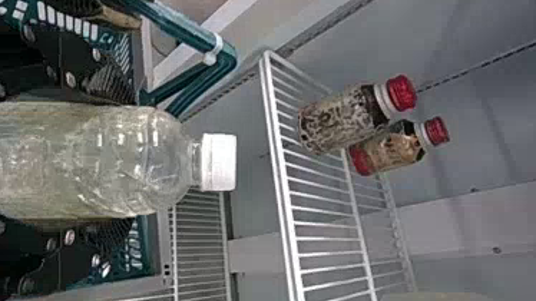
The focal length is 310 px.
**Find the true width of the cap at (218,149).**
about 1.8 centimeters

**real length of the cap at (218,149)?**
about 2.8 centimeters

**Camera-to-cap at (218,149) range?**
about 15.9 centimeters

